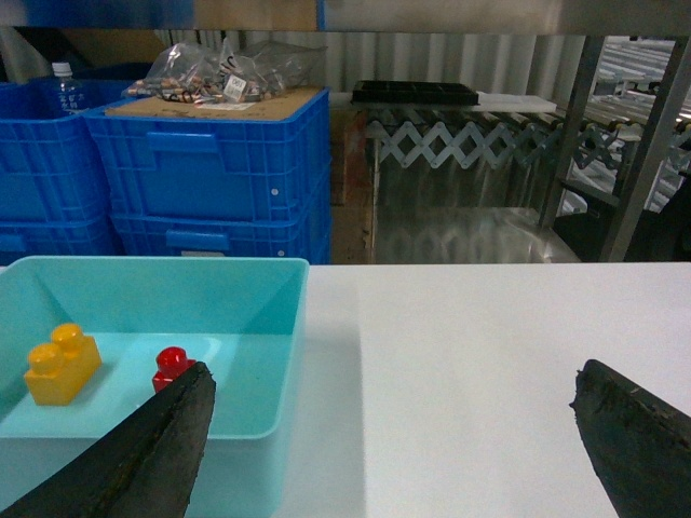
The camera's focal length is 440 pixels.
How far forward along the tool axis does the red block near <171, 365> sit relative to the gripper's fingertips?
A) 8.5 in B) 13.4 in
A
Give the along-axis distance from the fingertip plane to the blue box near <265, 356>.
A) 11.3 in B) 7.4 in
A
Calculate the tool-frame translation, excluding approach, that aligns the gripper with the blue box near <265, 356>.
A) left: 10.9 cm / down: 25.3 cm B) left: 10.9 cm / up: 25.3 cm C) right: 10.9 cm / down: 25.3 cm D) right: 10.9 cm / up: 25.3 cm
A
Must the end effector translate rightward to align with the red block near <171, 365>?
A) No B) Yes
A
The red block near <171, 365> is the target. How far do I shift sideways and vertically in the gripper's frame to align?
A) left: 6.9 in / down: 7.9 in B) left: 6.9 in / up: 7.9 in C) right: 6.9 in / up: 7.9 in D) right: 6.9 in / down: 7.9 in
A
